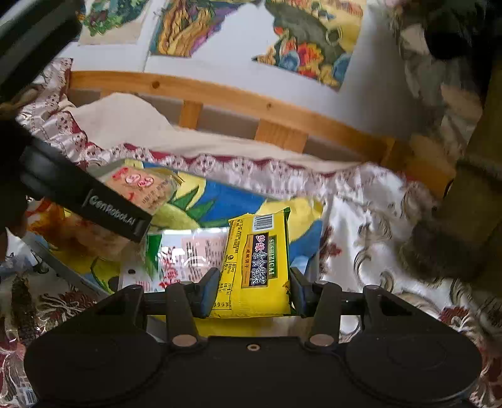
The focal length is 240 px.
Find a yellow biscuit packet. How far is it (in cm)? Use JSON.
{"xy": [253, 288], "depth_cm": 12.6}
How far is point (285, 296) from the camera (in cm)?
11.8
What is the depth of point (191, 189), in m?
0.35
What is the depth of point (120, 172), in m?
0.20
